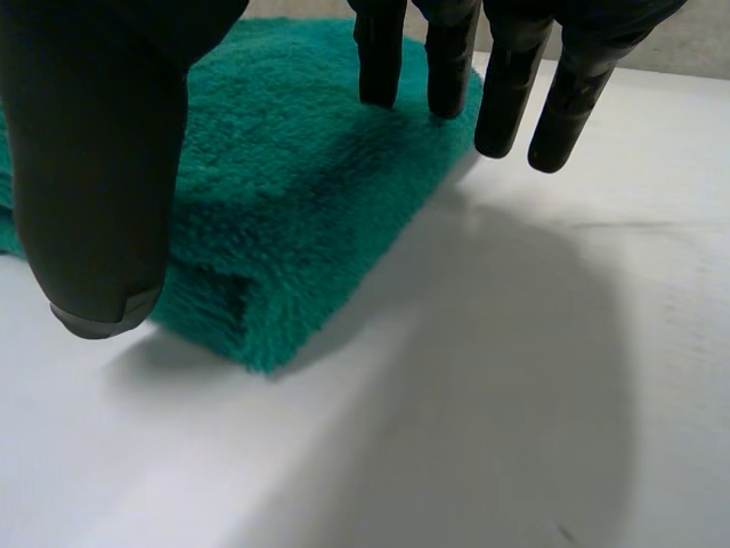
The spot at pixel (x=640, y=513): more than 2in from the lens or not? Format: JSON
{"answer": true}
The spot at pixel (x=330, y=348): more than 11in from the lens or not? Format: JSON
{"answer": false}
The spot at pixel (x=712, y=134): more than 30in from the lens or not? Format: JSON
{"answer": false}
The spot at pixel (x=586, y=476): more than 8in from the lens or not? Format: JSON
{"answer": false}
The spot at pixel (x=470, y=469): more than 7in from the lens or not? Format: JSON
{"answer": false}
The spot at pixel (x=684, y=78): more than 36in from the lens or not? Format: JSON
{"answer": false}
